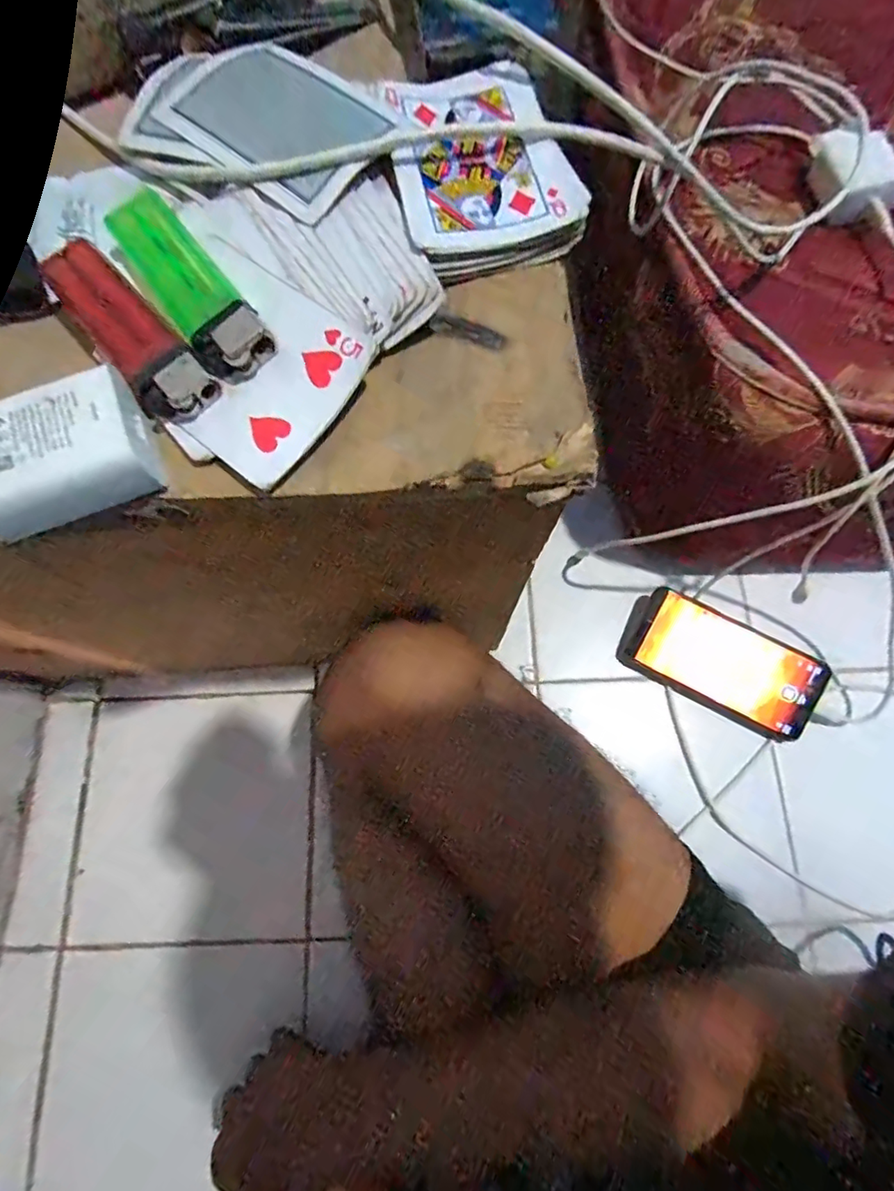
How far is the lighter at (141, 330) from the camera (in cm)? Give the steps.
Endpoints: (57, 251), (197, 415)
Actual size ~ 7.4 cm
Size in the image = sqrt((197 - 57)**2 + (415 - 251)**2) = 216 px
Focal length ~ 550 px
Distance from the camera = focal length * actual size / size in the image = 550 * 7.4 / 216 = 18.8 cm
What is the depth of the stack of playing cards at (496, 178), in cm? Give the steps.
Endpoints: (464, 73), (512, 266)
Actual size ~ 7.7 cm
Size in the image = sqrt((512 - 464)**2 + (266 - 73)**2) = 199 px
Distance from the camera = focal length * actual size / size in the image = 550 * 7.7 / 199 = 21.3 cm
